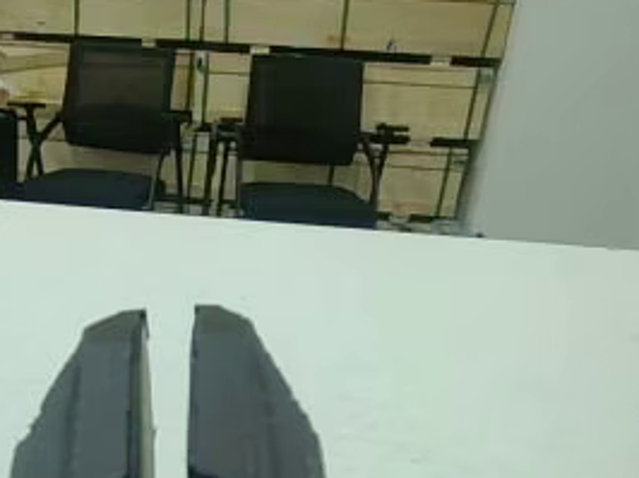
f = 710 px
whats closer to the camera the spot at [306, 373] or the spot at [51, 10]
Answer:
The spot at [306, 373].
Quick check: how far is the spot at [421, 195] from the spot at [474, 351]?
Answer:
Around 259 cm.
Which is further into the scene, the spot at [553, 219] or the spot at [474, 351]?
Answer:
The spot at [553, 219].
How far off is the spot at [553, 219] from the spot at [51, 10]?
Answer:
Around 209 cm.
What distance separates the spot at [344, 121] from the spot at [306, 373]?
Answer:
Around 234 cm.
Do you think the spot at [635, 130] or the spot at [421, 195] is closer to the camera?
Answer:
The spot at [635, 130].
